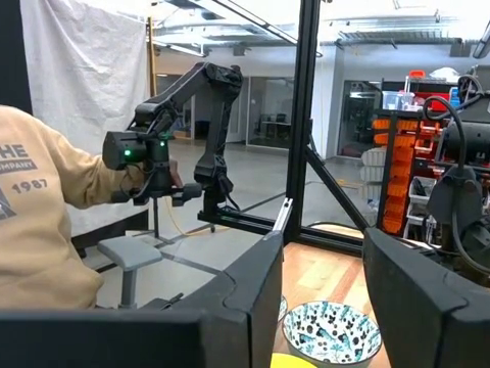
1. Tell me which way, left or right, the TCP should go for the bowl at pixel (331, 332).
Right, I think.
2. up or down, gripper frame, gripper line to the bowl at pixel (331, 332), how far
Measure in centimetres. Roughly is fine.
Looks like 28 cm down.
3. Moving forward 10 cm along where it's aimed, does the hand stay short of the bowl at pixel (331, 332)? True or false?
True.
